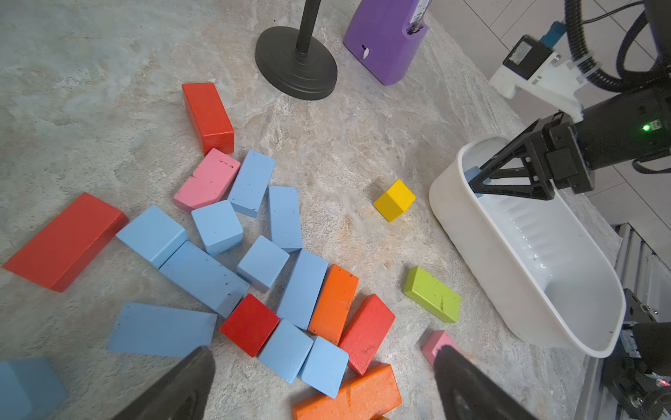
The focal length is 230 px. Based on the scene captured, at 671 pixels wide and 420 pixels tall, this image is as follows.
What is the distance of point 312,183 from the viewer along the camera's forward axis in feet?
0.84

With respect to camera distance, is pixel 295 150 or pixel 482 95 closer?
pixel 295 150

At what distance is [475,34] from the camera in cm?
53.3

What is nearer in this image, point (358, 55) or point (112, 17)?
point (112, 17)

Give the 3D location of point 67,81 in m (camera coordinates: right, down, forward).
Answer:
(-0.227, -0.115, 0.206)

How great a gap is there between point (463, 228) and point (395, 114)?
0.617ft

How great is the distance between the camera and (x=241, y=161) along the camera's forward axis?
236 mm

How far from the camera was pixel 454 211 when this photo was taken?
0.27 metres

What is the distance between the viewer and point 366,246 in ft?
0.82

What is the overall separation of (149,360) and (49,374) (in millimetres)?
47

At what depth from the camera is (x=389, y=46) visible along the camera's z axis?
13.36 inches

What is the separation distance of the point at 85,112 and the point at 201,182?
0.12 m

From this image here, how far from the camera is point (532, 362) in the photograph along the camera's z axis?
27.2 cm

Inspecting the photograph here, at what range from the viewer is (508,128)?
18.51 inches

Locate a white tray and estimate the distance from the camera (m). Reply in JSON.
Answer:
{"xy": [508, 291], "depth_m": 0.251}

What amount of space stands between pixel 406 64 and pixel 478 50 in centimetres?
31.5

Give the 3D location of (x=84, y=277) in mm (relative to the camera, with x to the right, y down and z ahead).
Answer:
(-166, 37, 161)

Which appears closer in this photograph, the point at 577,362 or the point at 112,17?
the point at 112,17
